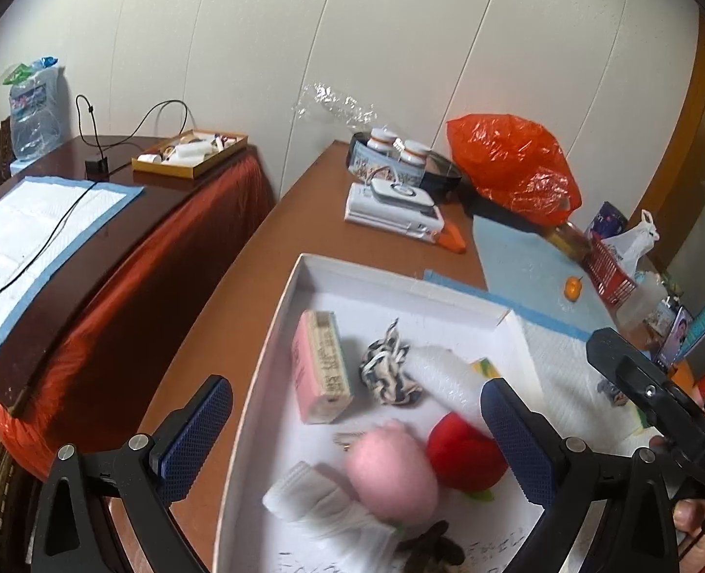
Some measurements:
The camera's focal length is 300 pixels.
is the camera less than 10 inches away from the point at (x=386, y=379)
Yes
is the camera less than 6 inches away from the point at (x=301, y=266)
No
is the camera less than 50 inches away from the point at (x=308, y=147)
Yes
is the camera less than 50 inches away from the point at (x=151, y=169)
Yes
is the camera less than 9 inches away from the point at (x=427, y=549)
Yes
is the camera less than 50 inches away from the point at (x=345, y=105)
Yes
